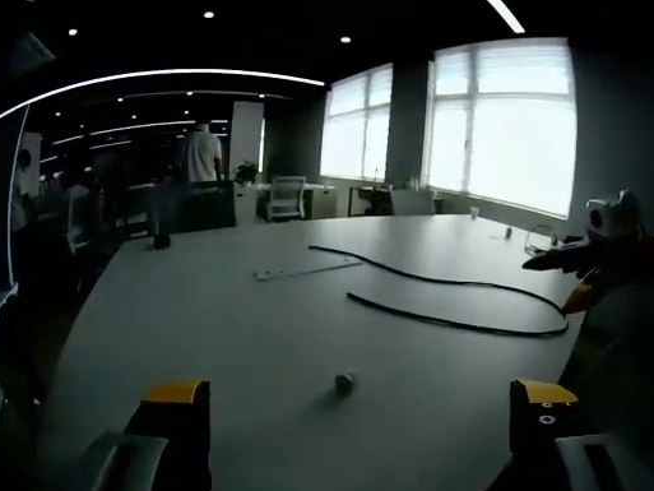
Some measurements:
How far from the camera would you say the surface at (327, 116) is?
534.6 cm
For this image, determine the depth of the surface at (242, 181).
393.6 cm
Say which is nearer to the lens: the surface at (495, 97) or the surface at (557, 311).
The surface at (557, 311)
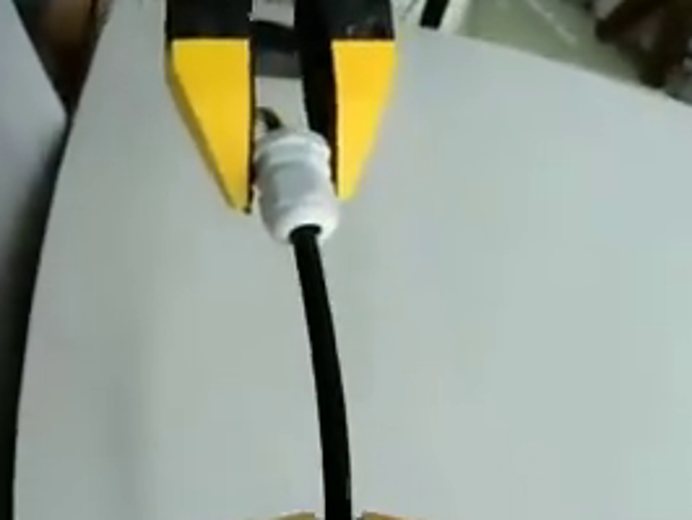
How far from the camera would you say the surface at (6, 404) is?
23.8 cm
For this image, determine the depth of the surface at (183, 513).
21.3 cm
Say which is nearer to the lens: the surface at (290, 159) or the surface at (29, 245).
The surface at (290, 159)
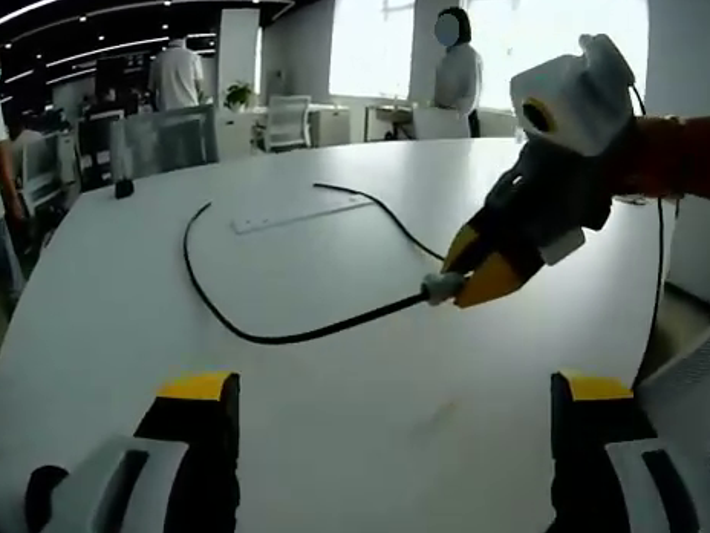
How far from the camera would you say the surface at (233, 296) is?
39.0 cm
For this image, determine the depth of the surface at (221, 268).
44.4 cm
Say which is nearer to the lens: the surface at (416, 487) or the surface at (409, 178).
The surface at (416, 487)
